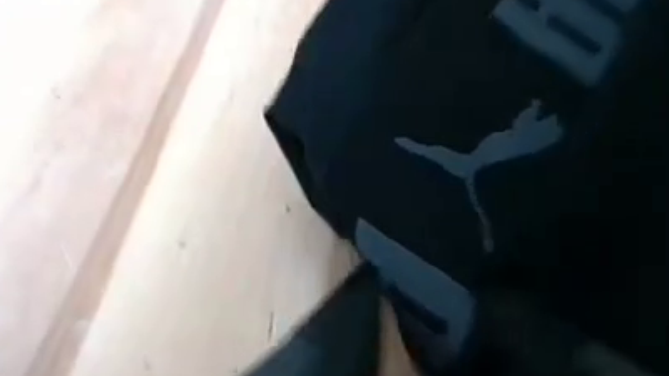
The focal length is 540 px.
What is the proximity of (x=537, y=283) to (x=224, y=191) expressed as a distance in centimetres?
8.4

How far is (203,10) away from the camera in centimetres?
17.7

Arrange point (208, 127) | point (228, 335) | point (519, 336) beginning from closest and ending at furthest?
point (519, 336), point (228, 335), point (208, 127)

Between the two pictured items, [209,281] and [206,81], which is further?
[206,81]

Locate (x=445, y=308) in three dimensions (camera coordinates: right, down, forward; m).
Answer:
(0.021, 0.023, 0.101)

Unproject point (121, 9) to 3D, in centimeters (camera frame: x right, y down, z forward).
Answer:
(-6.7, -5.7, 17.8)

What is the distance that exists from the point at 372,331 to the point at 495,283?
0.088 feet

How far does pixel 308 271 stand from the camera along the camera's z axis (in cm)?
13.2

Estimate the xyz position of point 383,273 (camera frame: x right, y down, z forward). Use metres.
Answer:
(0.010, 0.016, 0.103)

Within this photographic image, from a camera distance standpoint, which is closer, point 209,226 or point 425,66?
point 425,66

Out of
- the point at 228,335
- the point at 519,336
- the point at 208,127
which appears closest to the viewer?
the point at 519,336

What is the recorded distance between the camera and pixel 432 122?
0.092 meters

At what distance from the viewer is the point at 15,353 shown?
0.407ft

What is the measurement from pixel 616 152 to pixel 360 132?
0.043m

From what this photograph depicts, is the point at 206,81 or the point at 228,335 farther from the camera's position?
the point at 206,81

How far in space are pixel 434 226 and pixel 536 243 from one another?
0.058 feet

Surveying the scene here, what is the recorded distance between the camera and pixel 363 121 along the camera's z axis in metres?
0.098

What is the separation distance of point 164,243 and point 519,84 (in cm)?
9.3

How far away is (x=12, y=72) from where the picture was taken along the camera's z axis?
16.5 centimetres

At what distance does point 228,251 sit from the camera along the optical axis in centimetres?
13.5

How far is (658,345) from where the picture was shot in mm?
86

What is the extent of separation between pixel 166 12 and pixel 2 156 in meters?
0.065

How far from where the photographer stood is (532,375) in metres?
0.069
